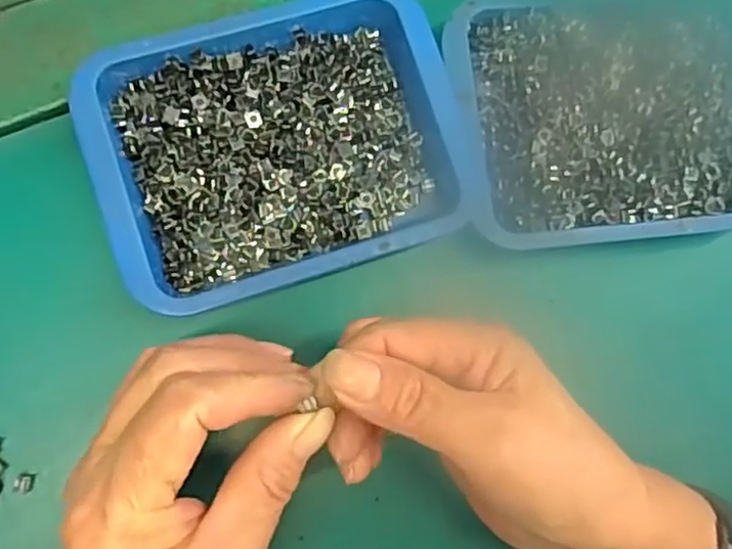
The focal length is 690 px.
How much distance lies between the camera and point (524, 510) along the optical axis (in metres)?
0.225

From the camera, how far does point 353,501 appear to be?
0.305 metres

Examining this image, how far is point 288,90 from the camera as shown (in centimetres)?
31.0

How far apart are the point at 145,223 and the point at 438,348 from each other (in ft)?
0.469

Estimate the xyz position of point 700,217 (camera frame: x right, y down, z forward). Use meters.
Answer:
(0.154, -0.026, 0.315)

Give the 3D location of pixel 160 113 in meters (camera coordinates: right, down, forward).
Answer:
(-0.088, -0.070, 0.302)

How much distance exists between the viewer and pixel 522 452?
21.8 centimetres

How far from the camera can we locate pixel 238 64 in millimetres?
308

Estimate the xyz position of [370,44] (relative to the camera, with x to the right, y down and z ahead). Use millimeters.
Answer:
(3, -107, 321)

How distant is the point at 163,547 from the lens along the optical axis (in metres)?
0.196

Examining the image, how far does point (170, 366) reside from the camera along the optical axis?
8.36 inches

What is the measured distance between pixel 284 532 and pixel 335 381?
112 mm

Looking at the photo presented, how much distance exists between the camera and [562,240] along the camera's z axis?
30.9 cm

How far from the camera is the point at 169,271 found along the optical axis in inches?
11.68

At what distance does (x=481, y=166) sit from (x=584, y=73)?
0.062m

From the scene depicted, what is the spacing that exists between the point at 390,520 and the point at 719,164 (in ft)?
0.722

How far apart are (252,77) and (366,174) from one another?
0.066 m

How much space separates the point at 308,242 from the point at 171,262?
0.059 meters
